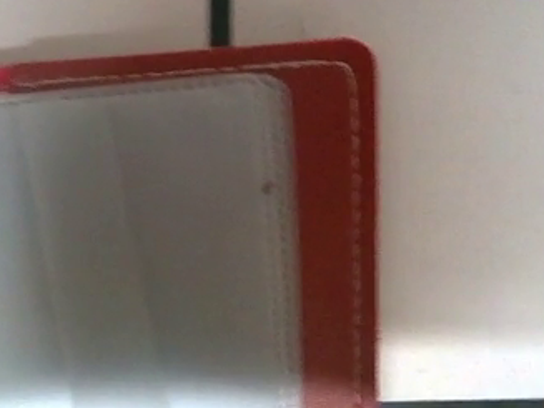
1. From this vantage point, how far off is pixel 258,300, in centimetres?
around 11.5 cm
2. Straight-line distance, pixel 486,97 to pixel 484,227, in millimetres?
around 23 mm
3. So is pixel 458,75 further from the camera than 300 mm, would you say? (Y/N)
N
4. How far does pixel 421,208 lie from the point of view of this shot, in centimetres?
around 12.1 cm
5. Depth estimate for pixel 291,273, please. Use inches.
around 4.6 in
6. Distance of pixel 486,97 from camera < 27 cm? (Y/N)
Y
